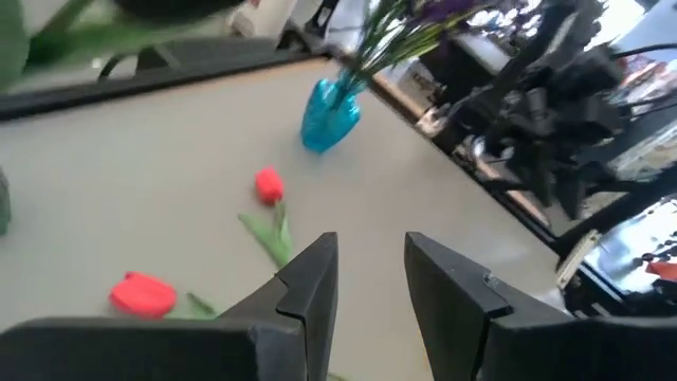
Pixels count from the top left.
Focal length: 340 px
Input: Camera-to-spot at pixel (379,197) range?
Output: about 57.6 centimeters
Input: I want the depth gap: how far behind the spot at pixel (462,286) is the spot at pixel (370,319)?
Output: about 33.9 centimeters
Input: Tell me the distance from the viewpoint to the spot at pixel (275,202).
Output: about 43.7 centimeters
